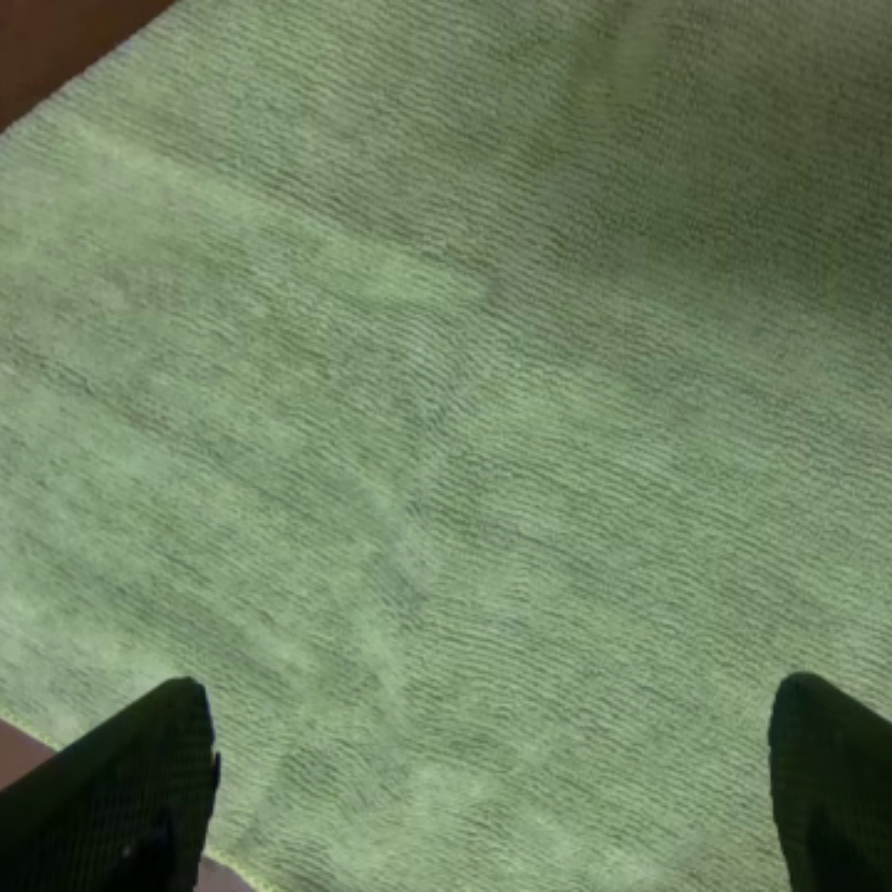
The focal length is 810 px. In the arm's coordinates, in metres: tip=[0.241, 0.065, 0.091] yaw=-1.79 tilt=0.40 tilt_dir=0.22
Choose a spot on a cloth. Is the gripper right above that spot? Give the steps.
Cloth: at (524, 370)
Going straight down, the gripper lands at: (556, 557)
Error right in the image: about -0.008 m
Error up in the image: about 0.045 m
Image right, in the arm's axes = (cos(yaw), sin(yaw)) = (cos(-1.79), sin(-1.79)) = (-0.217, -0.976)
Image up, in the arm's axes = (-sin(yaw), cos(yaw)) = (0.976, -0.217)
Move = error right * image right + error up * image up = -0.008 * (-0.217, -0.976) + 0.045 * (0.976, -0.217) = (0.046, -0.002) m
New position = tip + move = (0.241, 0.065) + (0.046, -0.002) = (0.287, 0.063) m
Length of the move = sqrt(0.046^2 + (-0.002)^2) = 0.046 m
Lined up (within 0.02 m)? 0.046 >= 0.02, so no
